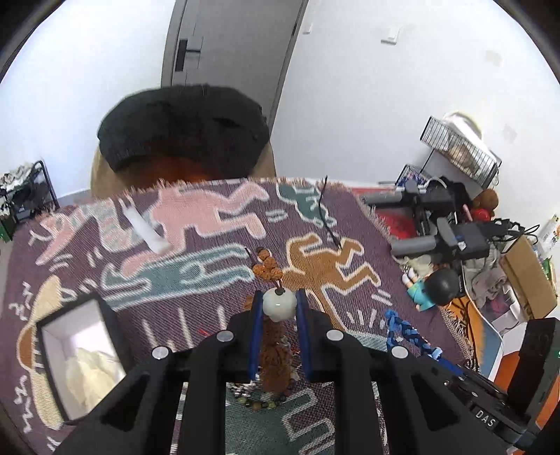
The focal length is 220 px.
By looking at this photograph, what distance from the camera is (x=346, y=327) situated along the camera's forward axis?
26.3cm

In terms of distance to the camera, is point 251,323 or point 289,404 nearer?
point 251,323

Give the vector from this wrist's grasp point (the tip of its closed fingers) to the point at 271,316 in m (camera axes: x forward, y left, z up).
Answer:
(-0.016, 0.005, -0.008)

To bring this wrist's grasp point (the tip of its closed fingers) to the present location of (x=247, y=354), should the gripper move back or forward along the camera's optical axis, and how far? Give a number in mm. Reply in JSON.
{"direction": "back", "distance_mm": 58}

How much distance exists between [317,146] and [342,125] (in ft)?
0.779

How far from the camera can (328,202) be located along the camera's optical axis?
0.452 m

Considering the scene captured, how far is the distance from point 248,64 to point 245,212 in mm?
1405

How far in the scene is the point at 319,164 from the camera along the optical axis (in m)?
1.232

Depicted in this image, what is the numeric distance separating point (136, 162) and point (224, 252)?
332 mm

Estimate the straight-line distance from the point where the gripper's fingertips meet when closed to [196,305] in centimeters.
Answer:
15.7

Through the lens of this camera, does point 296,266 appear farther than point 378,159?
No

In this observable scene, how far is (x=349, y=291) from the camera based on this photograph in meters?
0.310

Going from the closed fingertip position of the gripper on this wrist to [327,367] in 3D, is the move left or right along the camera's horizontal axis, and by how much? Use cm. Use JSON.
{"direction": "right", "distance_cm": 1.7}

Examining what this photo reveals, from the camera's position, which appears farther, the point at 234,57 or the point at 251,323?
the point at 234,57

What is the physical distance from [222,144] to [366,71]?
2.742ft

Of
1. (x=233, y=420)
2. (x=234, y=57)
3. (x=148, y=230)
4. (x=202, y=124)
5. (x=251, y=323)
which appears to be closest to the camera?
(x=251, y=323)

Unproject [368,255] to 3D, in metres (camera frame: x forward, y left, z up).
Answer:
(0.374, -0.164, -0.030)

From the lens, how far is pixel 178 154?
47.2cm

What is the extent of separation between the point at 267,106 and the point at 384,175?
113.0 cm

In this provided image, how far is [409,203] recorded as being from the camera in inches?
16.65

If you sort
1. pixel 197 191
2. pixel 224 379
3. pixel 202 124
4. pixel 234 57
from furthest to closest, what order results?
pixel 234 57
pixel 202 124
pixel 197 191
pixel 224 379

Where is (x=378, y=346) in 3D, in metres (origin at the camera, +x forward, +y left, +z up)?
(0.251, -0.138, -0.150)

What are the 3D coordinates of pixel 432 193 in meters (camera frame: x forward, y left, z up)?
(0.402, -0.356, 0.108)

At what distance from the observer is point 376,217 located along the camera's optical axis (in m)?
0.468

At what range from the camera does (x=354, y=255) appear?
0.364 metres

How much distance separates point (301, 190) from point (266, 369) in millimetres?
377

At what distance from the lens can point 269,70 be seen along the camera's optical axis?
4.001 ft
